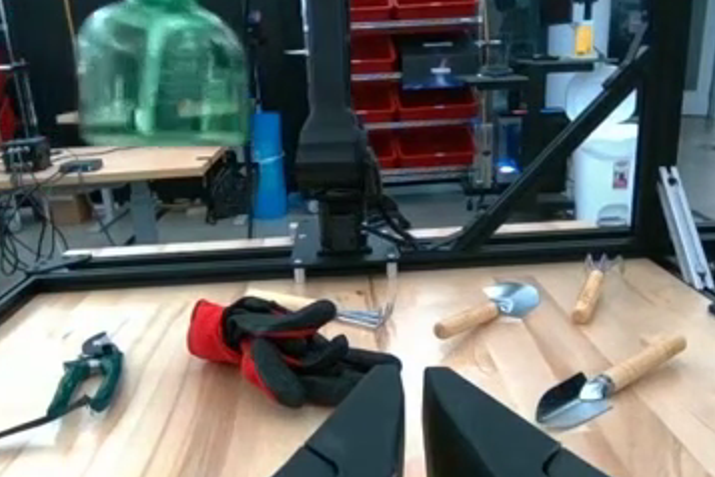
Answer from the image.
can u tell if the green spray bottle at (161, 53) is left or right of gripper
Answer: left
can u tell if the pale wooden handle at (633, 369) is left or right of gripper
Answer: right
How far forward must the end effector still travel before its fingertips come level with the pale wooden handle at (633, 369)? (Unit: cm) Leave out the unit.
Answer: 33.7
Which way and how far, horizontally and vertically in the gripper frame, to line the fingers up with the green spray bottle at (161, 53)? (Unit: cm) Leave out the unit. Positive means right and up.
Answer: (-10.5, 5.6)
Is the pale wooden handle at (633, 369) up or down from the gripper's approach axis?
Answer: down
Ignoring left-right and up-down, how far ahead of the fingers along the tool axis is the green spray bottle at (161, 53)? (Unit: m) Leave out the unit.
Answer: 0.237
